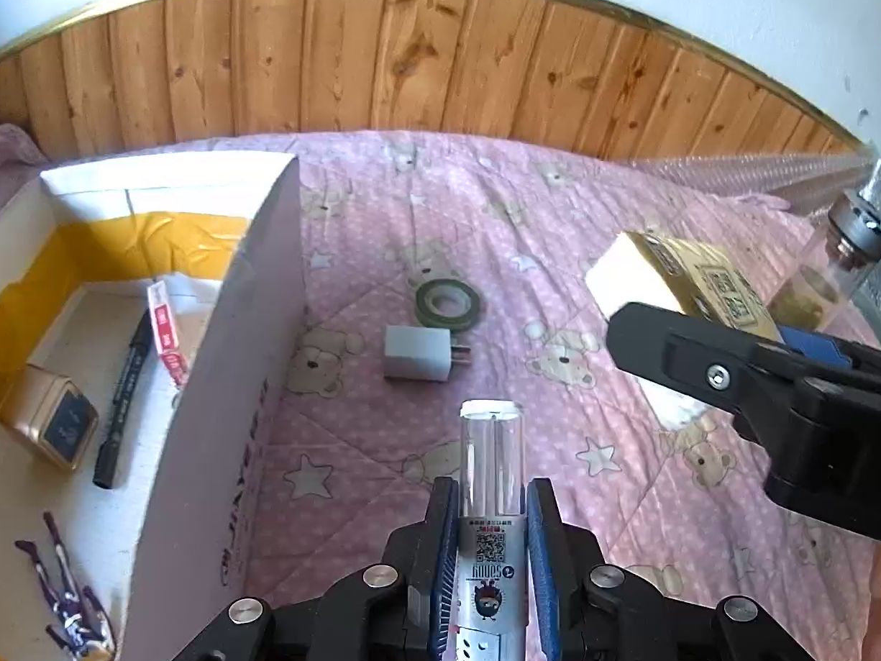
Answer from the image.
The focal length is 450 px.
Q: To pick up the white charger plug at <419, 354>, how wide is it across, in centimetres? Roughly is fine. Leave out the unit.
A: 4
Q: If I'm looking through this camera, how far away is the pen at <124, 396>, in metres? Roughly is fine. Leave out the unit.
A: 0.21
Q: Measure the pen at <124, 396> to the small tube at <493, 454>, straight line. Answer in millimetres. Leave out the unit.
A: 249
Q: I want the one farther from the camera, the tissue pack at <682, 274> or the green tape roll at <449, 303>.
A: green tape roll
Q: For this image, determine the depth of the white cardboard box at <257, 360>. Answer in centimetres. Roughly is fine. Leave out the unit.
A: 19
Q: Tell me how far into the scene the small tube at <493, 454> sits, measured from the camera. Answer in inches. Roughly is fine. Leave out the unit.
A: 5
